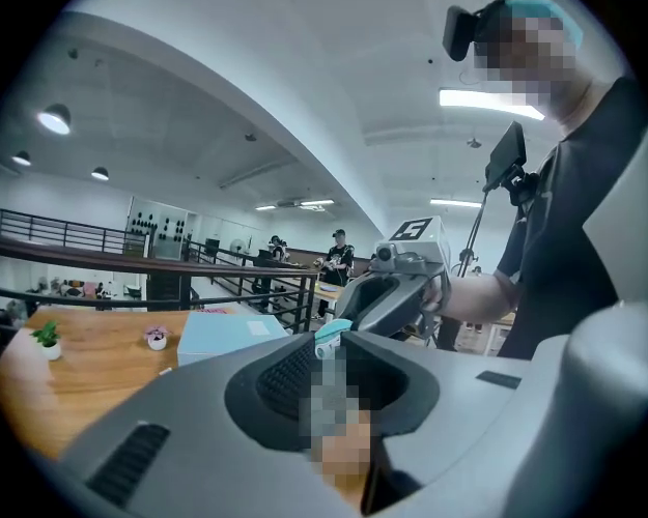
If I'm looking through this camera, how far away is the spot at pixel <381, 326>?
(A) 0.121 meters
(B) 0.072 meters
A

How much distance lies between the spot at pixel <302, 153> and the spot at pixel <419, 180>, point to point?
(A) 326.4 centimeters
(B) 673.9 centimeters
A

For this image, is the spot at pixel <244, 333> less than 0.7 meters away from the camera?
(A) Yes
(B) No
A

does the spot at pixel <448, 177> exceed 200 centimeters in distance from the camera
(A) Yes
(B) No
A

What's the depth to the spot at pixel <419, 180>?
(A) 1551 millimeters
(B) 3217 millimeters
B

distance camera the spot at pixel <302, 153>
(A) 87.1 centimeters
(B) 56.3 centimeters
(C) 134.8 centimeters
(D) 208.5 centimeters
C

